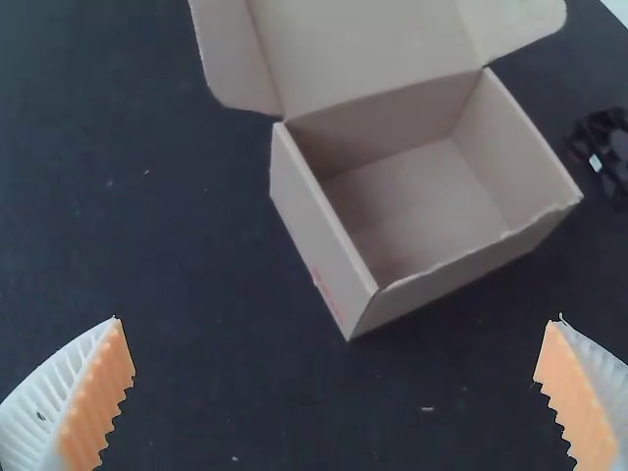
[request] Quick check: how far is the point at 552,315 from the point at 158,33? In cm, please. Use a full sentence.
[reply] Between the point at 552,315 and the point at 158,33, the distance is 44.3 centimeters.
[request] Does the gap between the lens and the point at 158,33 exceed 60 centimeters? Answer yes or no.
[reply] no
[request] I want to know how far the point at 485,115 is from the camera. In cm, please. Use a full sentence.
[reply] The distance between the lens and the point at 485,115 is 39.4 centimeters.
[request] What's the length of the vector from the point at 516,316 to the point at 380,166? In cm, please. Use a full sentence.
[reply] The distance from the point at 516,316 to the point at 380,166 is 16.0 centimeters.
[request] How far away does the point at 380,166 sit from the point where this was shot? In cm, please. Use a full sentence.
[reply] The camera sees the point at 380,166 at a depth of 42.8 centimeters.
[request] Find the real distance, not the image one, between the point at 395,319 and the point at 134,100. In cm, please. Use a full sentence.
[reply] As the crow flies, the point at 395,319 to the point at 134,100 is 28.7 centimeters.
